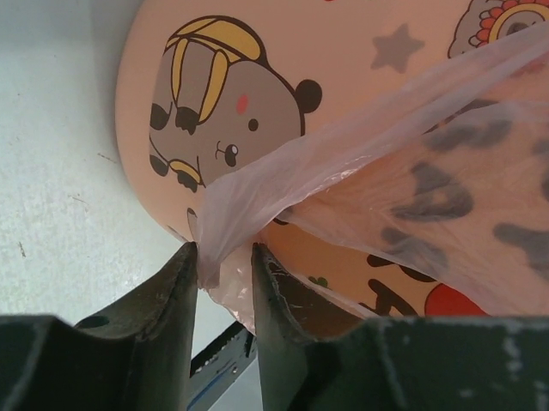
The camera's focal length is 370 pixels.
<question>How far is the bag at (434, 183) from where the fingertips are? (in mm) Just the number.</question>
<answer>80</answer>
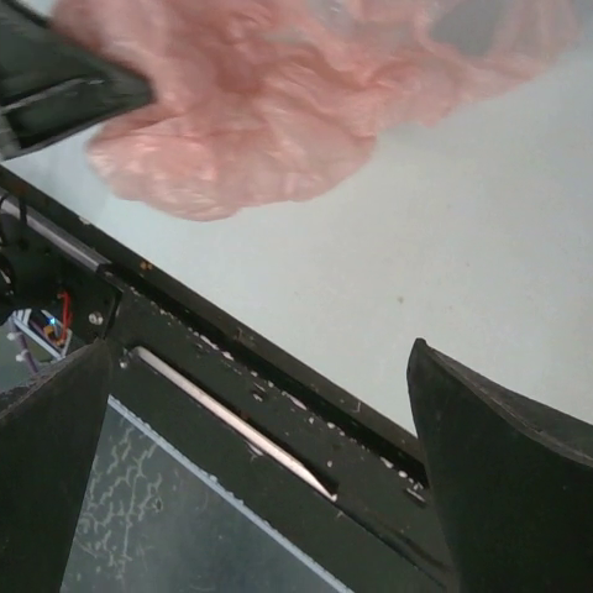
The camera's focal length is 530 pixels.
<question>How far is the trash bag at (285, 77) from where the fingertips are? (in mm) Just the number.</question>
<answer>201</answer>
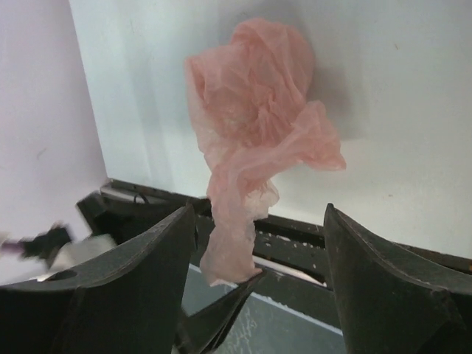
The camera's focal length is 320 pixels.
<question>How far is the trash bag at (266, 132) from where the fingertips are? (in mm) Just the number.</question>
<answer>202</answer>
